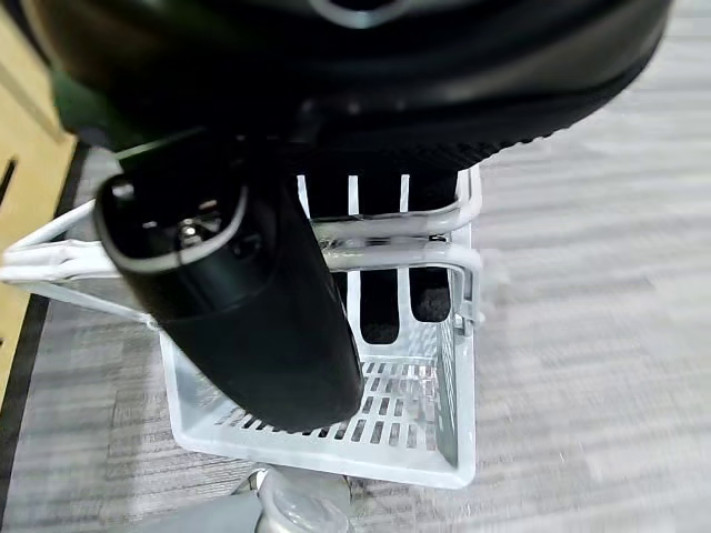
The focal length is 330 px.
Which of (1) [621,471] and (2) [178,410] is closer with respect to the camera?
(2) [178,410]

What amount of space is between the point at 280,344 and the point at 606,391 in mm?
709

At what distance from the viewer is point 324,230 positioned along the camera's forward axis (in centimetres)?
11.4

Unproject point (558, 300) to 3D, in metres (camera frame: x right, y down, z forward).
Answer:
(0.402, 0.047, 0.660)

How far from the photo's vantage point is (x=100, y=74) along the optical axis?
0.150 ft

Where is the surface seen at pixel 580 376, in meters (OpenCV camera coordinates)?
(0.402, 0.179, 0.595)

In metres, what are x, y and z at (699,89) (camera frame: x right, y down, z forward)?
(0.976, -0.529, 0.921)

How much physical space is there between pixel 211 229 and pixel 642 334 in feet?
2.640

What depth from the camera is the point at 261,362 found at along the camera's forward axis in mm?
71

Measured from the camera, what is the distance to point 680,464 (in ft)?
1.730

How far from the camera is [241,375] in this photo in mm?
73

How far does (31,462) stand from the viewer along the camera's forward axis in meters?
0.574

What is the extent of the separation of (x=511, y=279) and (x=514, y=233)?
11.5 centimetres

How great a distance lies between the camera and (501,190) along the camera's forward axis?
2.589ft

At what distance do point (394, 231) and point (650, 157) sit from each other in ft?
3.396

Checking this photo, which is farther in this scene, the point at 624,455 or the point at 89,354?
the point at 89,354

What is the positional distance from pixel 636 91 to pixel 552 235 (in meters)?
0.590

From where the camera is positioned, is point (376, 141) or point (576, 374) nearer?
point (376, 141)

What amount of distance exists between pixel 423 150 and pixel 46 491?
82.4 centimetres

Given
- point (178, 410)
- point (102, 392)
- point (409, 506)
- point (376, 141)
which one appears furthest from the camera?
point (102, 392)

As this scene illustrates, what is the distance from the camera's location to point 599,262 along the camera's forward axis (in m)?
0.691

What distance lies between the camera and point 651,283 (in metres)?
0.664

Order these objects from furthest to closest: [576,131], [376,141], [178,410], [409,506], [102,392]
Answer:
1. [576,131]
2. [102,392]
3. [409,506]
4. [178,410]
5. [376,141]
